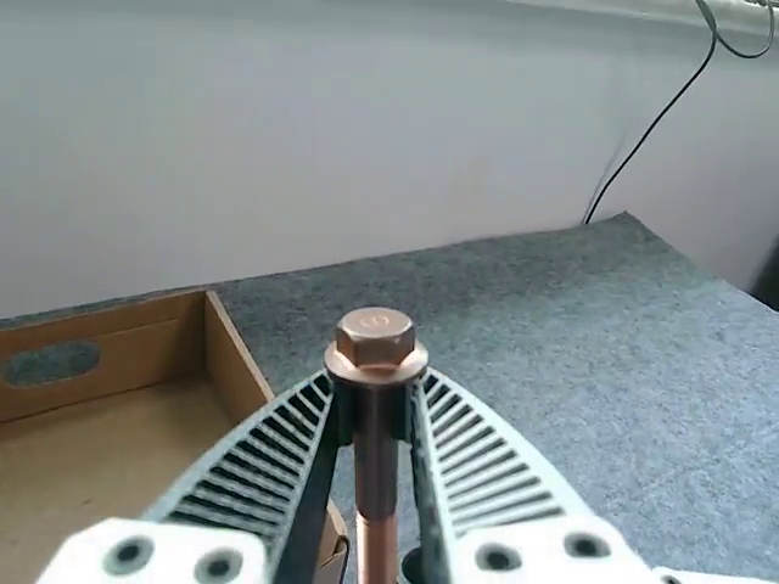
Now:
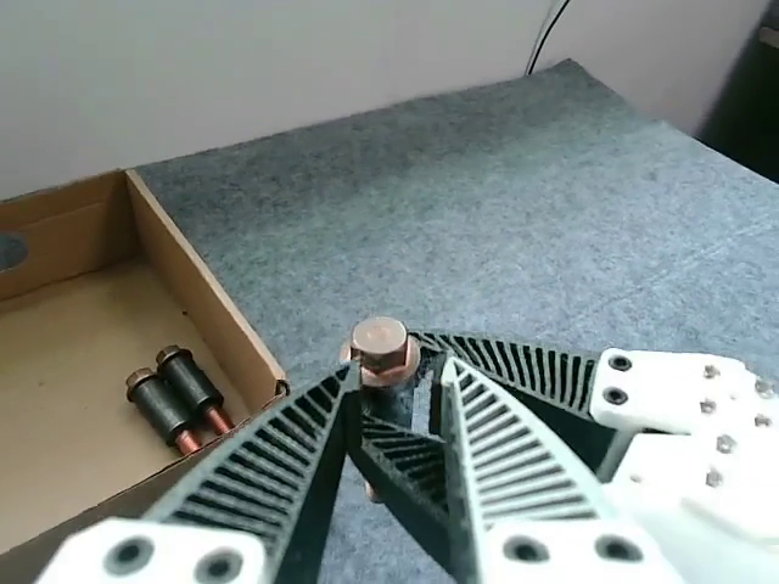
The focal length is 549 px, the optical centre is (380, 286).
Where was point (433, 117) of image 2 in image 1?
[494, 258]
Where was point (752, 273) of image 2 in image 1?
out of view
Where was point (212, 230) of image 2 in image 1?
[274, 353]
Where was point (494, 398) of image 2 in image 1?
on the gripper
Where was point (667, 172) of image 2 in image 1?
[734, 332]
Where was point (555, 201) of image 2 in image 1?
[619, 352]
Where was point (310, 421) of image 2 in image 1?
on the gripper
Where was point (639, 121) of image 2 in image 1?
[700, 277]
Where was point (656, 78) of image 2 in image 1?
[710, 235]
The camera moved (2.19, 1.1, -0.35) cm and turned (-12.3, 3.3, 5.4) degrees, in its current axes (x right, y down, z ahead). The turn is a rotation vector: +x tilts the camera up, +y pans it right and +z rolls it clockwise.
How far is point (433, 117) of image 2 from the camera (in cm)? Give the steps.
Same point in image 1: (494, 258)
Lens distortion: small
Without the rotation = (494, 258) rotated by (12.3, -3.3, -5.4) degrees = (456, 128)
Disparity in x = 456 - 433 = 23 px
Pixels from centre = 456 - 380 = 76 px
Depth = (focal length * move right - pixels from centre * move ahead) / disparity = (549 * 2.19 - 76 * (-0.35)) / 23 = (1202.31 - (-26.6)) / 23 = 1228.91 / 23 = 53.4 cm
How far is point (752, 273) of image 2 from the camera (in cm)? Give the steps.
Same point in image 1: out of view, so can't triangulate
Depth by eye: about 45.1 cm
